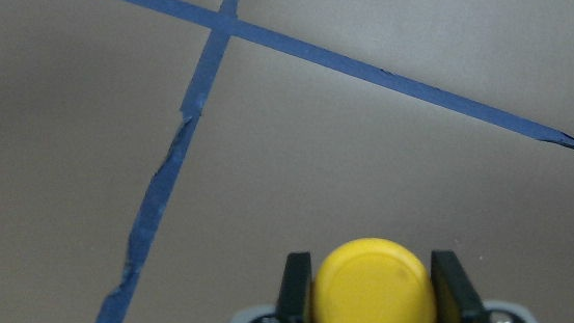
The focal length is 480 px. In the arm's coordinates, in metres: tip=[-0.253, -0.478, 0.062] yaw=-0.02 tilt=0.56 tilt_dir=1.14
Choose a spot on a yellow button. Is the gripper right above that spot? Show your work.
Yellow button: pixel (375, 305)
Spot straight below the gripper: (369, 281)
Gap right in the image ≈ -0.006 m
Gap up in the image ≈ -0.007 m
Image right, in the arm's axes = (cos(yaw), sin(yaw)) = (cos(-0.02), sin(-0.02)) = (1.000, -0.020)
Image up, in the arm's axes = (-sin(yaw), cos(yaw)) = (0.020, 1.000)
Move = gap right * image right + gap up * image up = -0.006 * (1.000, -0.020) + (-0.007) * (0.020, 1.000) = (-0.006, -0.007) m
New position = tip + move = (-0.253, -0.478) + (-0.006, -0.007) = (-0.259, -0.485) m
Distance to move = sqrt((-0.006)^2 + (-0.007)^2) = 0.009 m
Lined up (within 0.02 m)? 0.009 < 0.02, so yes
